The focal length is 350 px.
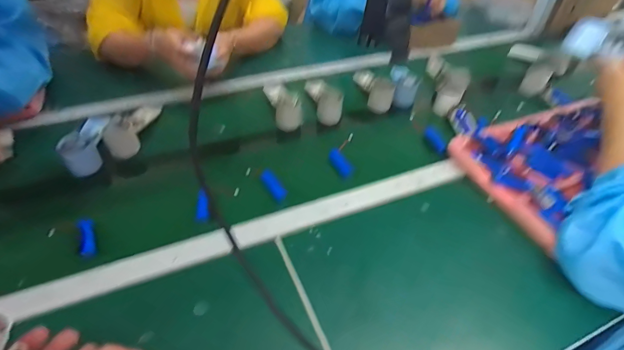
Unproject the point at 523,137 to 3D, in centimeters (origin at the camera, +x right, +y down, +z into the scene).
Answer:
(39.4, -6.9, 65.0)

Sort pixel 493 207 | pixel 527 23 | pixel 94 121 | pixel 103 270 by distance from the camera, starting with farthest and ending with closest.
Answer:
pixel 527 23 → pixel 94 121 → pixel 493 207 → pixel 103 270

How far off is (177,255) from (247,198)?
15.6cm

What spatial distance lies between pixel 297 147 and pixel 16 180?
0.501 m

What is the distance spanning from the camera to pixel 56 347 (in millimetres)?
339

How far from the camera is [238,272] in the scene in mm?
464

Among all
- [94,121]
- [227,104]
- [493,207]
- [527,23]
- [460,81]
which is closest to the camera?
[493,207]

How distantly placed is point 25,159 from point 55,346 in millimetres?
387

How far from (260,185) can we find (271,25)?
20.43 inches

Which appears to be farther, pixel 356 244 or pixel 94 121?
pixel 94 121

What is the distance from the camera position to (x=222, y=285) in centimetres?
45.5

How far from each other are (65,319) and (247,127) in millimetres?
610

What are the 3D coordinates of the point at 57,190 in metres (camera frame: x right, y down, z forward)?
(-0.442, 0.027, 0.604)

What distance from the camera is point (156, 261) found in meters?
0.490

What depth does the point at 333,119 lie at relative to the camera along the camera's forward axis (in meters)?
0.748

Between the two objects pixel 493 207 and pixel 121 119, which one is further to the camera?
pixel 121 119

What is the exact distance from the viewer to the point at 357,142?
750mm

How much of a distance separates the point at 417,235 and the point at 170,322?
0.385 metres

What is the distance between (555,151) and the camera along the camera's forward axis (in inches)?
24.68

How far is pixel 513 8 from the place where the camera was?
3.900ft

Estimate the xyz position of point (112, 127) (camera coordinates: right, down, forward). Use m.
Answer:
(-0.382, -0.091, 0.666)

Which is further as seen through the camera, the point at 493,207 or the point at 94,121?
the point at 94,121

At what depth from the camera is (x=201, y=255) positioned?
505 mm
